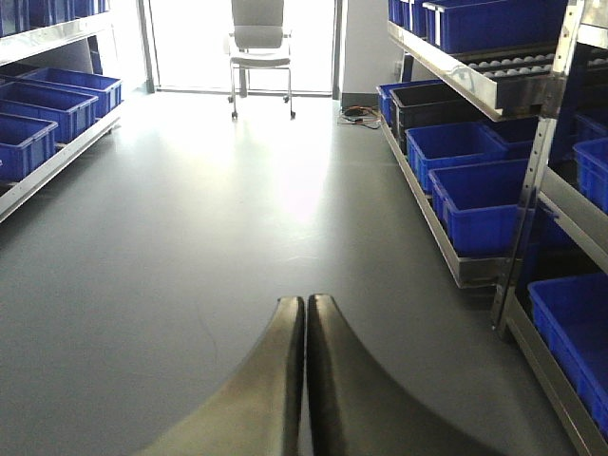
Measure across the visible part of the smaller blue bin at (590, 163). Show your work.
True size ≈ 13.2 cm
Edge pixels: (590, 141), (590, 200)
Apparent size = 200 − 141 = 59 px
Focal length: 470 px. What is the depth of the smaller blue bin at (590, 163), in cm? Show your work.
Depth = focal length × true size ÷ apparent size = 470 × 13.2 ÷ 59 = 105.2 cm
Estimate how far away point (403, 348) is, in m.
1.44
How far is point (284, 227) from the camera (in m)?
2.11
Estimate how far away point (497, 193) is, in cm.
176.1
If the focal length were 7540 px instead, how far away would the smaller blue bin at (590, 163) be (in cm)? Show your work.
Depth = focal length × true size ÷ apparent size = 7540 × 13.2 ÷ 59 = 1686.9 cm
